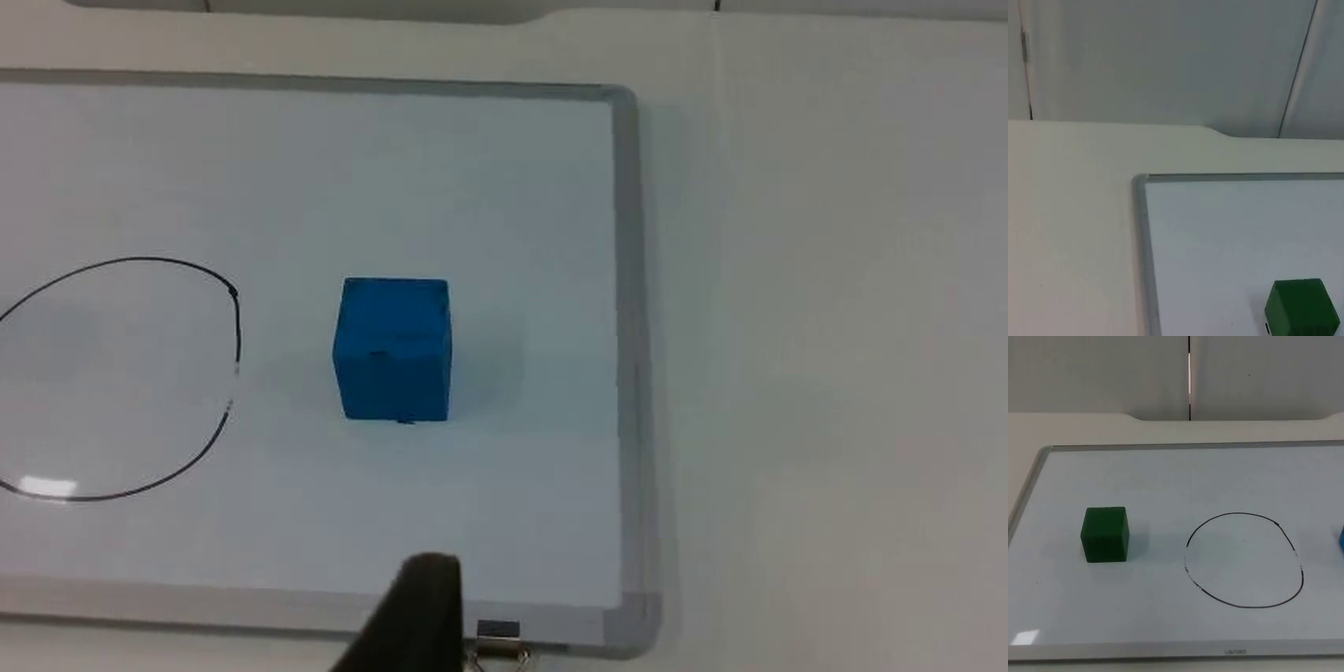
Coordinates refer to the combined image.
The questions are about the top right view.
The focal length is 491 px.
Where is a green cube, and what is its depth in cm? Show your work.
Pixel: (1301, 307)
Opposite edges: (1264, 307), (1333, 307)
Size in the image = 1333 − 1264 = 69 px
Physical size ≈ 6.9 cm
Distance from the camera = focal length × physical size / size in the image = 491 × 6.9 / 69 = 49.1 cm
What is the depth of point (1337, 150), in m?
0.773
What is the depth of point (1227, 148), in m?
0.741
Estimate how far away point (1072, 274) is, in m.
0.520
